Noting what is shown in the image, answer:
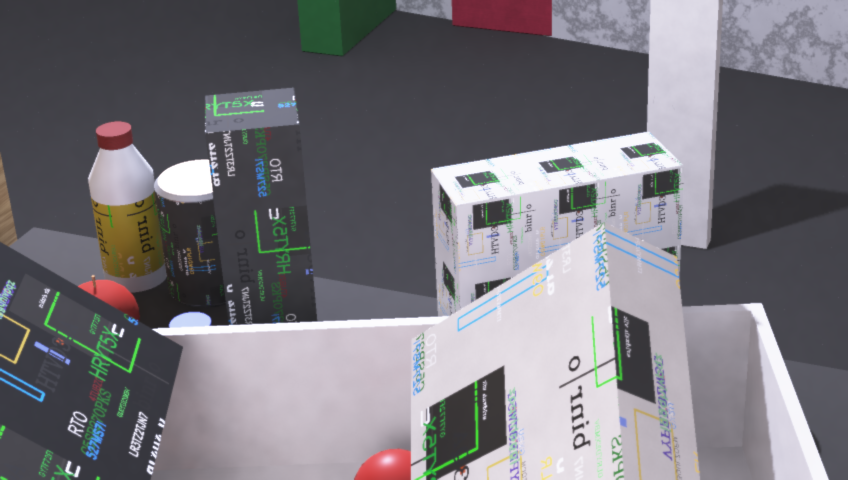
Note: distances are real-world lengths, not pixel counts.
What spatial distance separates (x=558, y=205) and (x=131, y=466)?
0.35m

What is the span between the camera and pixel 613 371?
77.2 cm

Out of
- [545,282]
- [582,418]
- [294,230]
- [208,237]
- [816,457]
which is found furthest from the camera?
[208,237]

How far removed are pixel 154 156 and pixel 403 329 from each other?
2.64 m

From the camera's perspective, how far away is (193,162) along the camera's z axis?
1.35m

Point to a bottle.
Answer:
(126, 211)

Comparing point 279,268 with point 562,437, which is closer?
point 562,437

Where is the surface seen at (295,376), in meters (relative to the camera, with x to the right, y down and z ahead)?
(-0.091, 0.097, 1.109)

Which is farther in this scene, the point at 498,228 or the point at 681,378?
the point at 498,228

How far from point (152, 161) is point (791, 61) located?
1.58 meters

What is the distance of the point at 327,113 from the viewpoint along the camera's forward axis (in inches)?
150.17

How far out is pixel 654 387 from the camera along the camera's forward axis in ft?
2.58

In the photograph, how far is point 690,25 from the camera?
2.93 m

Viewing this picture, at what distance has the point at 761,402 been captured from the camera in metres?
1.06

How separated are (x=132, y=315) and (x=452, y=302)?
0.30m

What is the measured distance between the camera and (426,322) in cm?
109.1

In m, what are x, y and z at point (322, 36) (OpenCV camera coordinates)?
(-0.268, -0.537, 4.120)

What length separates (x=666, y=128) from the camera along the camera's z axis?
3.05 meters
